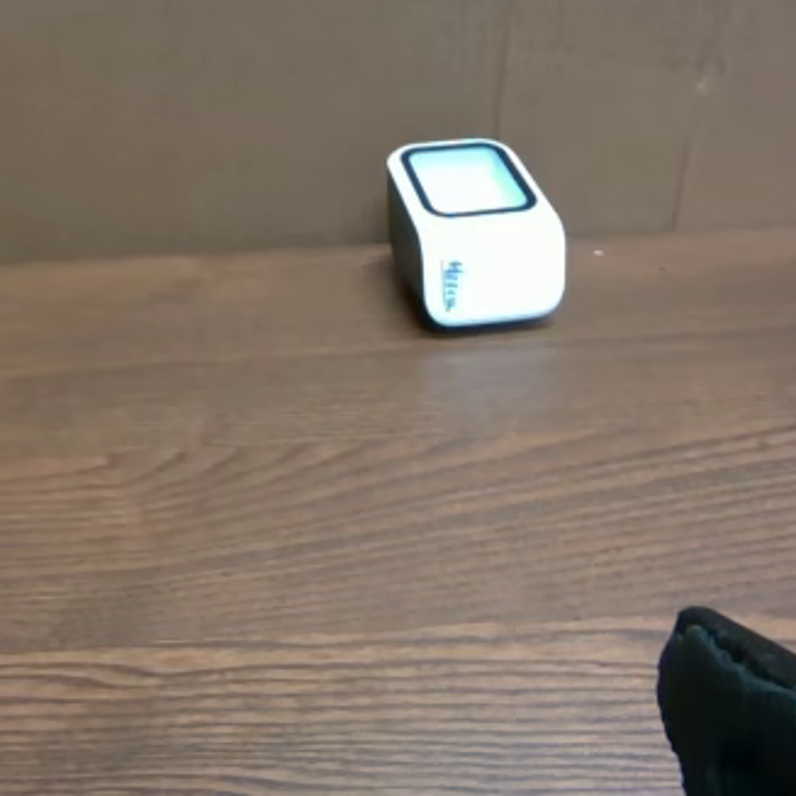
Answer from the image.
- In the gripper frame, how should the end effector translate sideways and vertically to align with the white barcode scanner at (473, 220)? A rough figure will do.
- Right 11 cm and down 6 cm
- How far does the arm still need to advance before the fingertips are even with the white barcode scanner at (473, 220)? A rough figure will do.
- ~39 cm
